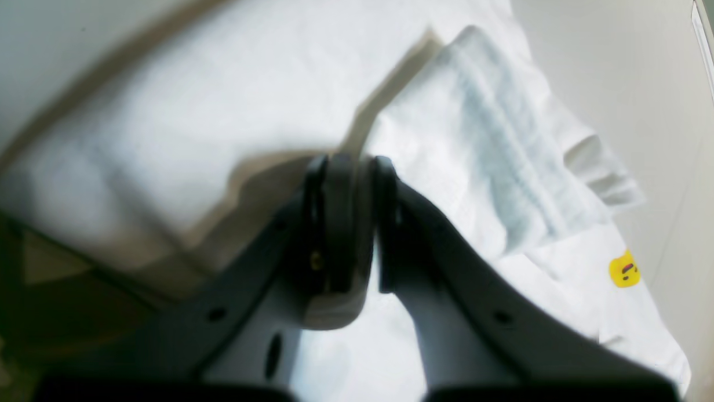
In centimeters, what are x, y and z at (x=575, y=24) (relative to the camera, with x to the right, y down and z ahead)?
(14.1, -11.4, 20.3)

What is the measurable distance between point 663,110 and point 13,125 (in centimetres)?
41.9

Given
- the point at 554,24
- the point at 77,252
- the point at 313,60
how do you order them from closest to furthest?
the point at 77,252
the point at 313,60
the point at 554,24

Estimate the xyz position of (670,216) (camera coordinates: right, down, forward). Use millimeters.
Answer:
(299, 14, 297)

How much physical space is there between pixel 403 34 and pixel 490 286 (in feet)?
0.353

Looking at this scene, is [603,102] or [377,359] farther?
[603,102]

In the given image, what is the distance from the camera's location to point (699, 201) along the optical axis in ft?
1.100

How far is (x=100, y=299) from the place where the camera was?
8.5cm

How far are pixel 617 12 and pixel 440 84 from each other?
214 millimetres

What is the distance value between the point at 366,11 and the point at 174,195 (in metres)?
0.100

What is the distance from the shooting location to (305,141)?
4.37 inches

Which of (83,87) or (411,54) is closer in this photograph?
(83,87)

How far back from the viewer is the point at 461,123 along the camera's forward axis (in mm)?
129

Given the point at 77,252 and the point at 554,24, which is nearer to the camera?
the point at 77,252

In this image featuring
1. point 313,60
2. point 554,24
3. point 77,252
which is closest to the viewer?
point 77,252

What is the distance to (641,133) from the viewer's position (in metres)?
0.259

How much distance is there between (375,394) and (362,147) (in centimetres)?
10.5

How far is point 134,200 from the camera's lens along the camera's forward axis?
3.18 inches

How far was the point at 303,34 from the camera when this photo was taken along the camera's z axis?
11.4cm

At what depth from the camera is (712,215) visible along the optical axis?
35.8 cm

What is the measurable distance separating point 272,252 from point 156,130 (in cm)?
4.4

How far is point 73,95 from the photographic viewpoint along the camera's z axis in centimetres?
8.5

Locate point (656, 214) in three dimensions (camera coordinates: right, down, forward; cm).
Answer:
(27.0, 1.3, 28.1)
